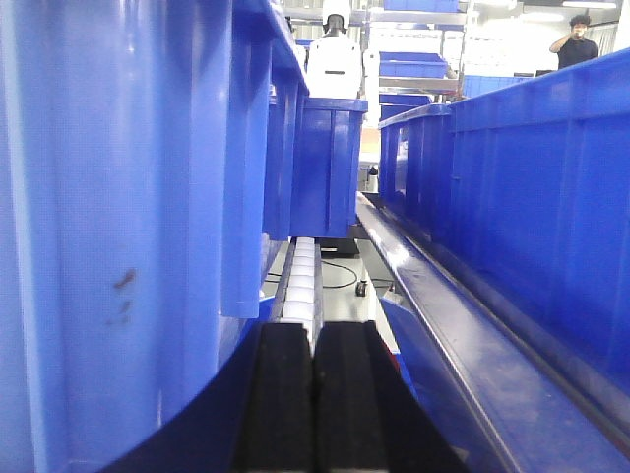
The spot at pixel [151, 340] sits 7.0 in from the camera.
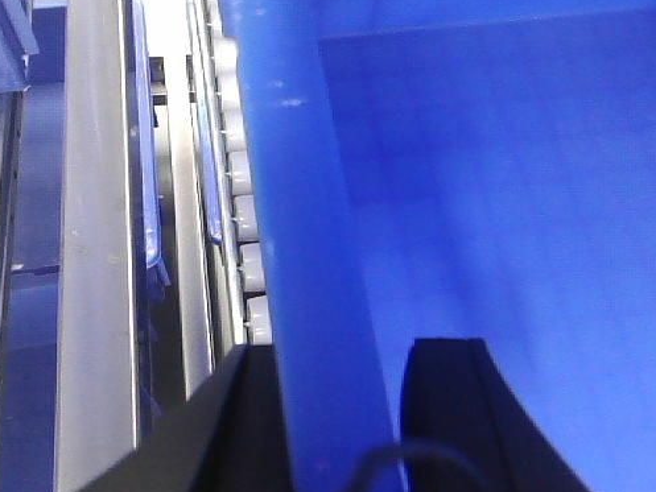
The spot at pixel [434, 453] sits 3.4 in from the camera.
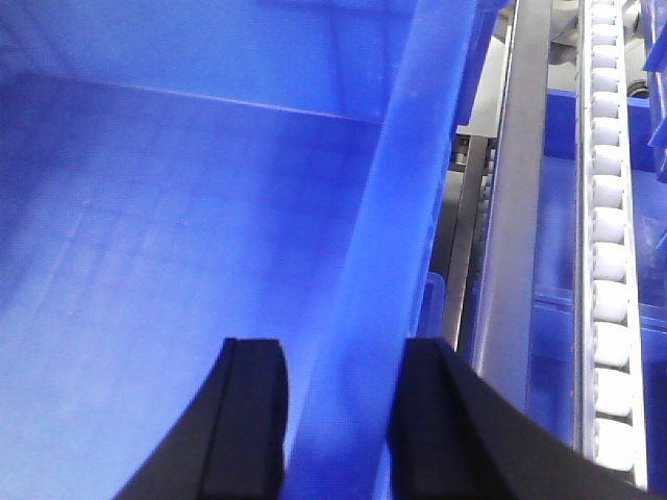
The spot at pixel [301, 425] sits 4.3 in from the camera.
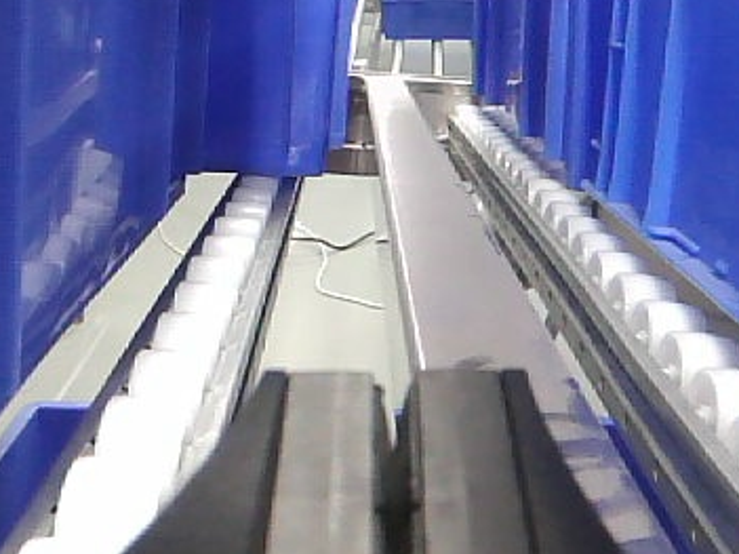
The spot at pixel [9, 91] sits 9.3 in from the camera.
